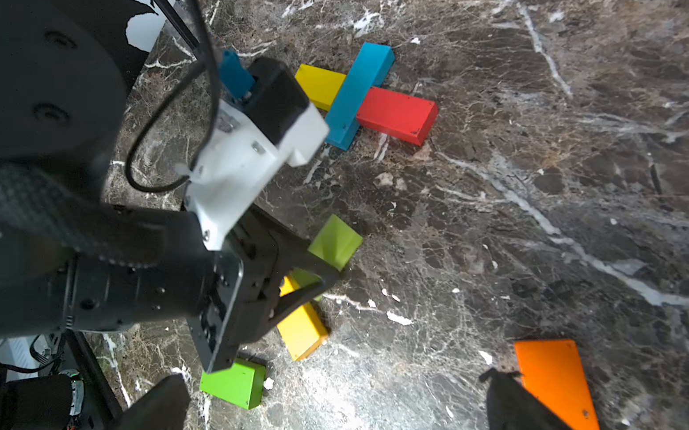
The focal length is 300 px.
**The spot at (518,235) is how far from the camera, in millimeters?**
199 millimeters.

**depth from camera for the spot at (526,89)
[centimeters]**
I'd say 22.0 centimeters.

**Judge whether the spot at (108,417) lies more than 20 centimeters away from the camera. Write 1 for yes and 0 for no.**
1

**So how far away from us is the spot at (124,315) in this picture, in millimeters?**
Roughly 131 millimeters.

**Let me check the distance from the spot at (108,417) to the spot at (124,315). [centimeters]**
They're about 29.9 centimeters apart.

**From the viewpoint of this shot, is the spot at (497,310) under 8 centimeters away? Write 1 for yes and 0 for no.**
0

